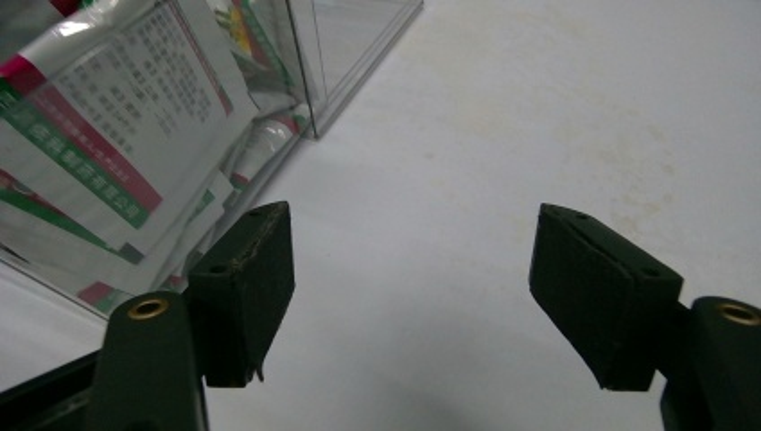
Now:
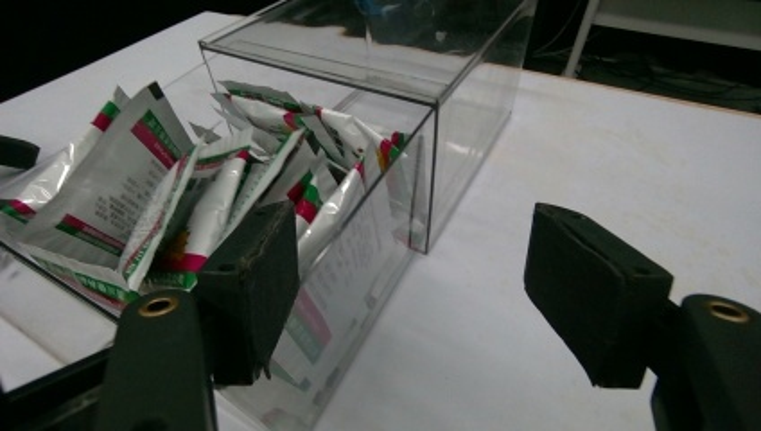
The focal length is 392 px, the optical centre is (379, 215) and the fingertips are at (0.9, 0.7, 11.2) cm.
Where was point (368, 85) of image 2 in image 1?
out of view
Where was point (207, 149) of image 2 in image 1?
out of view
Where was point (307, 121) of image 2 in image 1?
out of view
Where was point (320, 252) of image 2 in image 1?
[83, 54]
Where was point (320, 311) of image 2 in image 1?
[120, 152]
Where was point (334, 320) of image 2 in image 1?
[159, 176]
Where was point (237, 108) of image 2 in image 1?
out of view
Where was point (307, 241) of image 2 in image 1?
[61, 41]
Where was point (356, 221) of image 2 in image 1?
[153, 39]
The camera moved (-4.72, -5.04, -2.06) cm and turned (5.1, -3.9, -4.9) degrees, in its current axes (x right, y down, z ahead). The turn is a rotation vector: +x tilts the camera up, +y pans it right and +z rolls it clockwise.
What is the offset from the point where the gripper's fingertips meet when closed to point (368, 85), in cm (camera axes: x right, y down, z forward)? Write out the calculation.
In image 1: out of view, so can't triangulate
Estimated depth ≈ 18.6 cm
Right of the camera = (x - centre x) * depth / focal length = (368 - 379) * 18.6 / 392 = -0.5 cm
Down from the camera = (y - centre y) * depth / focal length = (85 - 215) * 18.6 / 392 = -6.2 cm
From the fingertips = (right, down, depth) - fingertips = (-0.5, -6.2, 18.6) - (0.9, 0.7, 11.2) = (-1.4, -6.9, 7.4) cm
Between the fingers? no
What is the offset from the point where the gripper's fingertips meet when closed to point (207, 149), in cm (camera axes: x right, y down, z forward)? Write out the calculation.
In image 1: out of view, so can't triangulate
Estimated depth ≈ 19.0 cm
Right of the camera = (x - centre x) * depth / focal length = (207 - 379) * 19.0 / 392 = -8.3 cm
Down from the camera = (y - centre y) * depth / focal length = (149 - 215) * 19.0 / 392 = -3.2 cm
From the fingertips = (right, down, depth) - fingertips = (-8.3, -3.2, 19.0) - (0.9, 0.7, 11.2) = (-9.2, -3.9, 7.8) cm
Between the fingers? no
